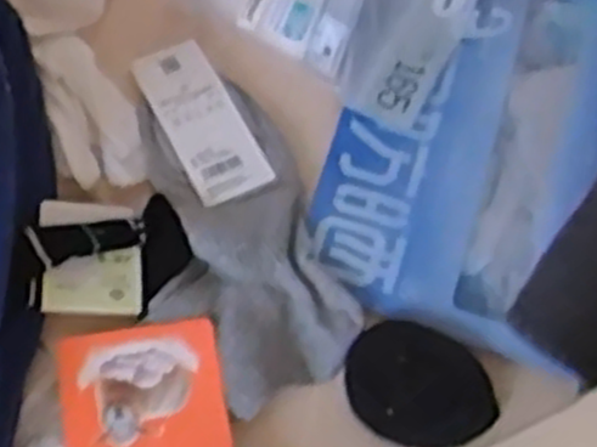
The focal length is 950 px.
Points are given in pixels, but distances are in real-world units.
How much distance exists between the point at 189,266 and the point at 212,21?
14.8 centimetres

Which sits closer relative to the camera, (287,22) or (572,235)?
(572,235)

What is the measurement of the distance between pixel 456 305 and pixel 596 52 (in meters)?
0.190

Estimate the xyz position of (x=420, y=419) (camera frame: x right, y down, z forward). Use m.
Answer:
(0.059, 0.097, 0.477)

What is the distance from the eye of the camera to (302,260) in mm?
495

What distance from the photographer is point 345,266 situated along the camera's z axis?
506 mm

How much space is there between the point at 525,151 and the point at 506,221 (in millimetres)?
41

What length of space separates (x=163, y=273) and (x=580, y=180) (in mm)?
228

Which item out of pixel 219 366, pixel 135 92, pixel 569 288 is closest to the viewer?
pixel 569 288

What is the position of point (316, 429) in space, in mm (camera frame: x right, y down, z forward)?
(9, 105, 486)

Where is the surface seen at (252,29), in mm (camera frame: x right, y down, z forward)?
(-26, -111, 539)

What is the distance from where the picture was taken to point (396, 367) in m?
0.487

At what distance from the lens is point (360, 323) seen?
491 mm

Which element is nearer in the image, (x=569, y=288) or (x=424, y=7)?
(x=569, y=288)

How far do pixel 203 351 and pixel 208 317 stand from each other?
0.058ft

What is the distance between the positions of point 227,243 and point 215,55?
0.122 m

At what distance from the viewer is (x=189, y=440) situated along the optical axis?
0.453 meters

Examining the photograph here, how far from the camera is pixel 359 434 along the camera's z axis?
19.01 inches

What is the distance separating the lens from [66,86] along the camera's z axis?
497 mm

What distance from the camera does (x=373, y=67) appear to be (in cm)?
53.7

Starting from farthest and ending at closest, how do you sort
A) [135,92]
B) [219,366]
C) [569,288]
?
[135,92]
[219,366]
[569,288]

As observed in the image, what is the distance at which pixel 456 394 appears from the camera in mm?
482
